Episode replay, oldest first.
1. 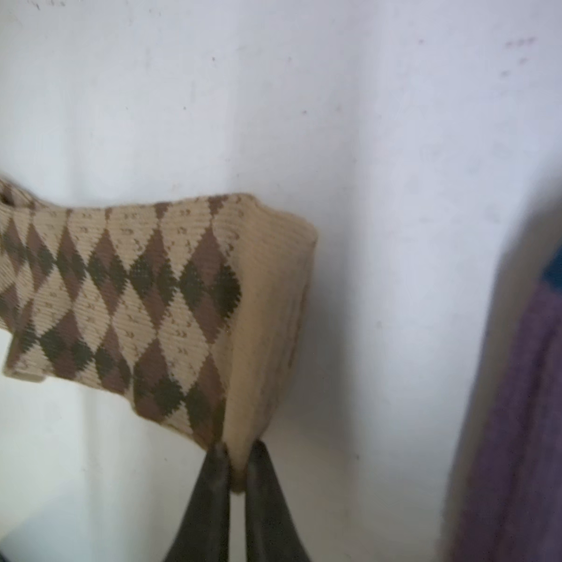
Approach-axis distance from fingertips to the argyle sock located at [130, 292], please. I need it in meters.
0.057
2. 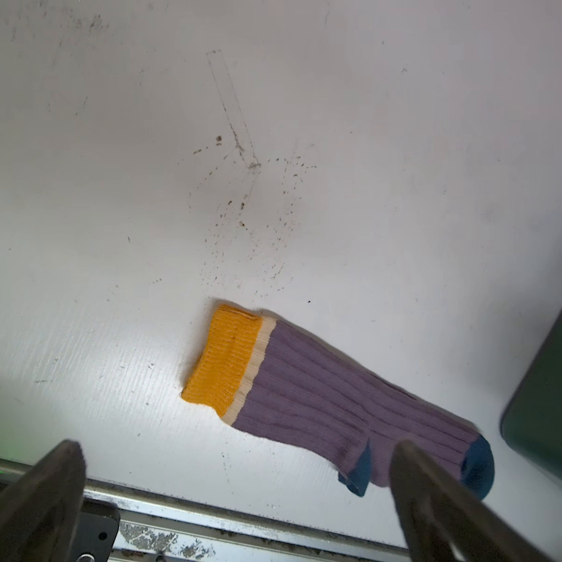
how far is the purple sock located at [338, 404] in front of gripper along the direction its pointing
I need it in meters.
0.141
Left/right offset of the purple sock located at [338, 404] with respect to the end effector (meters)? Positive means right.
0.092
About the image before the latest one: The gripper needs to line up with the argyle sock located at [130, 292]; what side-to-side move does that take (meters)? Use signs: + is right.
-0.045
